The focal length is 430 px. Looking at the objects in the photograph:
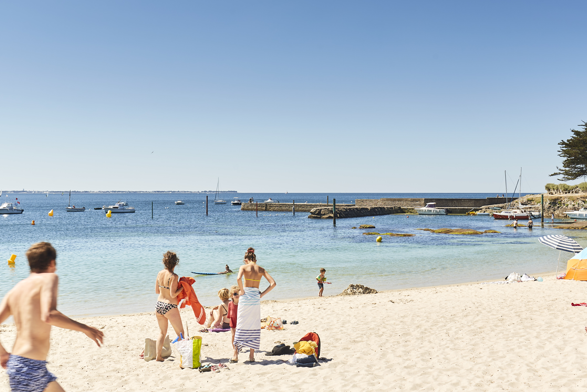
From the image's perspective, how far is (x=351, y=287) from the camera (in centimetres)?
1523

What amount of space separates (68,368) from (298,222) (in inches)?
2056

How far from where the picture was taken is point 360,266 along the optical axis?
22.7m

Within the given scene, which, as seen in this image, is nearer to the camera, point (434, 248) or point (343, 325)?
point (343, 325)

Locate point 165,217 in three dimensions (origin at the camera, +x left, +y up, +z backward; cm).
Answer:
(2156, -370, -7647)

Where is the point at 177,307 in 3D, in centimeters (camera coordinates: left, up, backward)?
(181, -177, -715)

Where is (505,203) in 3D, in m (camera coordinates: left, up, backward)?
(-36.72, -1.42, -71.94)

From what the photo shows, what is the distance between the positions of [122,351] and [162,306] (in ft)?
6.03

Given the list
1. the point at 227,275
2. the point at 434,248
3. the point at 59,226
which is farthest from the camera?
the point at 59,226

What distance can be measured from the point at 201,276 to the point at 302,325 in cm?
1165

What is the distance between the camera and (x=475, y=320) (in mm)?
9241

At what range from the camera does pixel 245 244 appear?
34502 mm

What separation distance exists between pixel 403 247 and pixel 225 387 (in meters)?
26.2

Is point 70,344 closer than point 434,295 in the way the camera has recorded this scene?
Yes

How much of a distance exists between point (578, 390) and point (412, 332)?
3.53 meters

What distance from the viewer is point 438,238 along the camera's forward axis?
121 ft

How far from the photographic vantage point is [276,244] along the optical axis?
1345 inches

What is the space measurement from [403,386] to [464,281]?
1387cm

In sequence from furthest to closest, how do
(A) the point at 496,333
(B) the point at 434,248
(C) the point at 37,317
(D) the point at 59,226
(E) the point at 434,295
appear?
(D) the point at 59,226 > (B) the point at 434,248 > (E) the point at 434,295 > (A) the point at 496,333 > (C) the point at 37,317

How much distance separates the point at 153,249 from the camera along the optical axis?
31.9 m

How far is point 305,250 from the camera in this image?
3007 centimetres

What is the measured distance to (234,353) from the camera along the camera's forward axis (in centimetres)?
731

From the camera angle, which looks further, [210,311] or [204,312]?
[210,311]
